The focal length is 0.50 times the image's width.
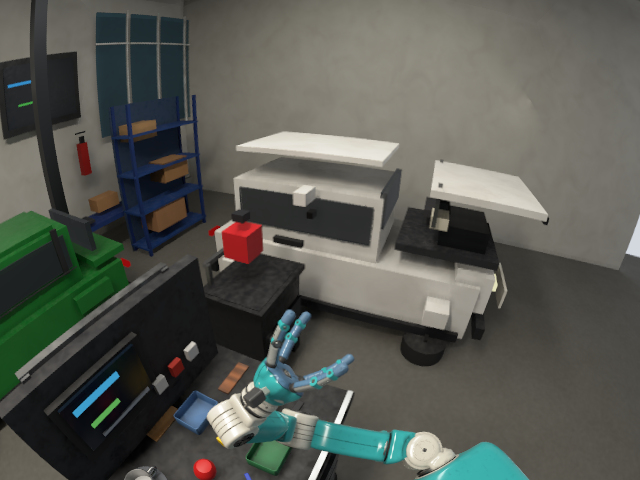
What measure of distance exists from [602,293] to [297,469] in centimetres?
454.3

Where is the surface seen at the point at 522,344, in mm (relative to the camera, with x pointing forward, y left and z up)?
(2503, -1915, -988)

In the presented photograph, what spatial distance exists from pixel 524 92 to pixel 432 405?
154.77 inches

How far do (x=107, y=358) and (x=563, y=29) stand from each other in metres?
5.313

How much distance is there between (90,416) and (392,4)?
4935 mm

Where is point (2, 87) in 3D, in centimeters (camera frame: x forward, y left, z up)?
(208.6, 368.3, 176.9)

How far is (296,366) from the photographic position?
2364mm

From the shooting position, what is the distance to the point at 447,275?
2.300 meters

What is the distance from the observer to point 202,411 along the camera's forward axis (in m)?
1.004

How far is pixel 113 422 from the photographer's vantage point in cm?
68.9

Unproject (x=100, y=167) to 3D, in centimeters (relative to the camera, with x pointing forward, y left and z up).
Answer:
(399.7, 333.6, 110.2)

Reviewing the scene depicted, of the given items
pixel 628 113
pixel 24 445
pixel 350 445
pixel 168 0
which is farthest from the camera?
pixel 168 0

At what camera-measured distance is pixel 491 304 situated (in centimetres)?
306.3

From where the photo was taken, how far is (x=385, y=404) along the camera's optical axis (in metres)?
2.049

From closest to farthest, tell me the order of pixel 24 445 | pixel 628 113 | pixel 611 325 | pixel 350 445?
1. pixel 350 445
2. pixel 24 445
3. pixel 611 325
4. pixel 628 113

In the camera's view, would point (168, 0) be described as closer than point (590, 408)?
No

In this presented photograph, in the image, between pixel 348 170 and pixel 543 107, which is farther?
pixel 543 107

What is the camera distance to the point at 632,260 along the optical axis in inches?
154.76

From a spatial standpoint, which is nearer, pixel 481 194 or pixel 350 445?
pixel 350 445

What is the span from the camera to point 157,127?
352.7 centimetres

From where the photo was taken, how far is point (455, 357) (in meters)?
2.432

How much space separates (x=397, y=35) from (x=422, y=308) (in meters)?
3.568

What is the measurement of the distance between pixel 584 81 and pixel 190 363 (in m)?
5.153
